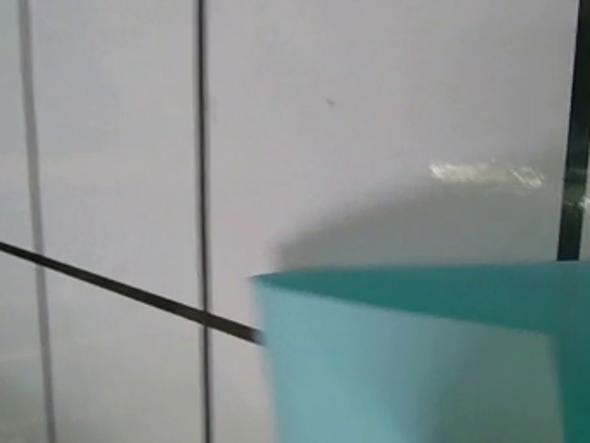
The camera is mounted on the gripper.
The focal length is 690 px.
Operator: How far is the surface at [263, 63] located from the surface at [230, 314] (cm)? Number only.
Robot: 6.4
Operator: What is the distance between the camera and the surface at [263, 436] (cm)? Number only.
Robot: 17.4
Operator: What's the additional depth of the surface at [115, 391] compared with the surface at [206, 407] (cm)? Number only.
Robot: 3.7
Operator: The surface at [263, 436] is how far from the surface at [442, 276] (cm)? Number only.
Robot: 7.3
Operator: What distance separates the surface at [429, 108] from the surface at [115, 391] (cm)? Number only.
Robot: 15.2
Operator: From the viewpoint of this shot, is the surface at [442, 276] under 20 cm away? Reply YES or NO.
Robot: YES.
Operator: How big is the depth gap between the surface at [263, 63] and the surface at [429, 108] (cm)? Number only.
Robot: 3.2
